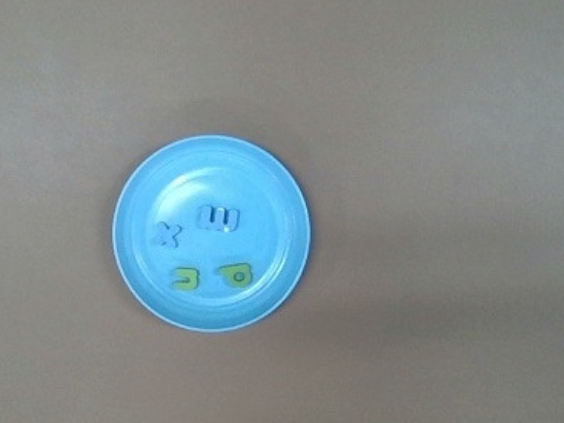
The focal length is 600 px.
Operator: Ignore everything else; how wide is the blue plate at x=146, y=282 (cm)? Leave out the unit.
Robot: 20.1
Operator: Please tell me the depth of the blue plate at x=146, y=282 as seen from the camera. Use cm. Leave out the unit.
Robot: 62.2
